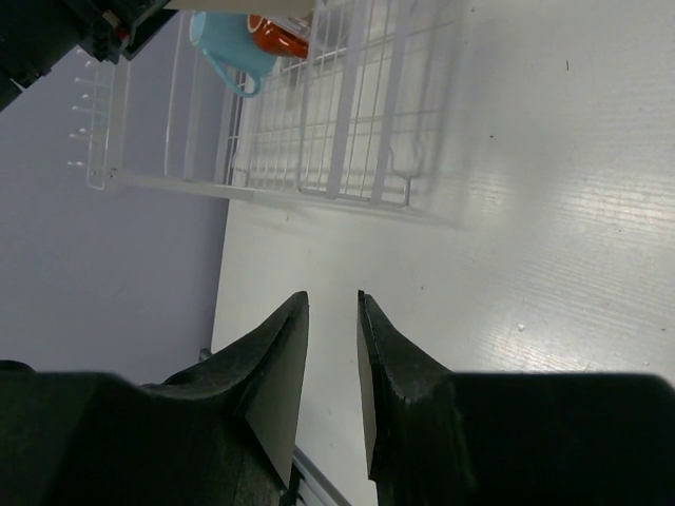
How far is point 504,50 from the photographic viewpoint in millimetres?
360

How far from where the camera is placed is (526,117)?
13.44 inches

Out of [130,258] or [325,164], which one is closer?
[325,164]

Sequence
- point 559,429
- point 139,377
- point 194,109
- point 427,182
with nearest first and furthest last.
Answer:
1. point 559,429
2. point 427,182
3. point 194,109
4. point 139,377

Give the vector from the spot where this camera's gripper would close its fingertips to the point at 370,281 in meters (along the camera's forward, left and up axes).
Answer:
(0.331, -0.034, -0.018)

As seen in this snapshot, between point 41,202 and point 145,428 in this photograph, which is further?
point 41,202

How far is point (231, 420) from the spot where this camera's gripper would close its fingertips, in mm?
91

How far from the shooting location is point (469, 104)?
1.266 ft

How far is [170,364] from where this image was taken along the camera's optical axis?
2.743 ft

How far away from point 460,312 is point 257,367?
0.328 metres

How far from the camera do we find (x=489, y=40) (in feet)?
1.219

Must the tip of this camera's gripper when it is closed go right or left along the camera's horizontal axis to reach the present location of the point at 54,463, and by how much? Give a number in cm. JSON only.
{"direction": "left", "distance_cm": 1.6}

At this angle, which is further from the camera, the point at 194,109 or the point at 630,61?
the point at 194,109

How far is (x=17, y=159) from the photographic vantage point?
62.2cm

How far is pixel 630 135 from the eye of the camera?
0.928 feet

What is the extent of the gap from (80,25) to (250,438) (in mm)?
316

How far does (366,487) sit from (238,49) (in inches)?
22.53

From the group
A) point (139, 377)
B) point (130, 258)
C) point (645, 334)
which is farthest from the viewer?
point (139, 377)

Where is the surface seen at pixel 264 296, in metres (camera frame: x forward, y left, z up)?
(0.673, 0.133, -0.075)

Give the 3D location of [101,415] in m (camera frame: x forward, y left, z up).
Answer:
(0.035, 0.021, -0.014)

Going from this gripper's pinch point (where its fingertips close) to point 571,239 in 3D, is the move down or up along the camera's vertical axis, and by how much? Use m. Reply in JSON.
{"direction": "up", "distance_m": 0.027}

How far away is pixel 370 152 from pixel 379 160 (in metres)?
0.063

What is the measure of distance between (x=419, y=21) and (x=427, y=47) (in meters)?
0.036

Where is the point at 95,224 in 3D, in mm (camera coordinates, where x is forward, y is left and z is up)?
(702, 429, 46)

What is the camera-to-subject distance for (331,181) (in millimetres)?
375

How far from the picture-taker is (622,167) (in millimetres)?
286

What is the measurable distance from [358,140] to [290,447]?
0.437 meters
